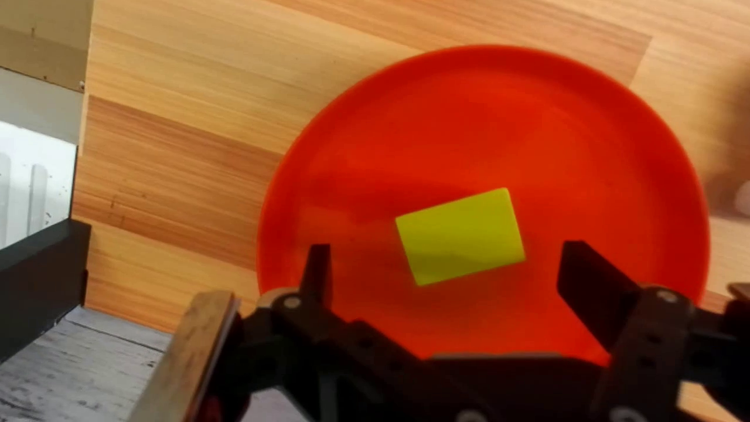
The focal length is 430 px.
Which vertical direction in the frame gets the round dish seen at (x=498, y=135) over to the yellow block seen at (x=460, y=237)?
Down

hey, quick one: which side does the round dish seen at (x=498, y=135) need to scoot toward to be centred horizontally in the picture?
Left

